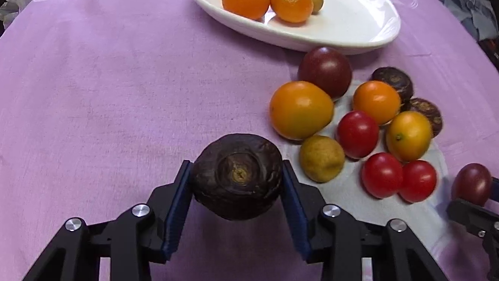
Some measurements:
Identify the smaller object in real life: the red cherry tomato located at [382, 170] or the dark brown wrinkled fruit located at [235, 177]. The red cherry tomato
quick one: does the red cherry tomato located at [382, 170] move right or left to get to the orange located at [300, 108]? Left
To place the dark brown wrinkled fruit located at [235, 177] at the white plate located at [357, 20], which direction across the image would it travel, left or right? Right
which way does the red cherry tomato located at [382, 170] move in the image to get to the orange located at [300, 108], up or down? Up
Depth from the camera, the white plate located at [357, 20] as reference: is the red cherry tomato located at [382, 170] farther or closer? Closer
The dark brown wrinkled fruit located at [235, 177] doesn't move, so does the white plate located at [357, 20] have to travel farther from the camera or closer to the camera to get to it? Closer
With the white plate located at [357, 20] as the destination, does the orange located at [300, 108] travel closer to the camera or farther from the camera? Farther
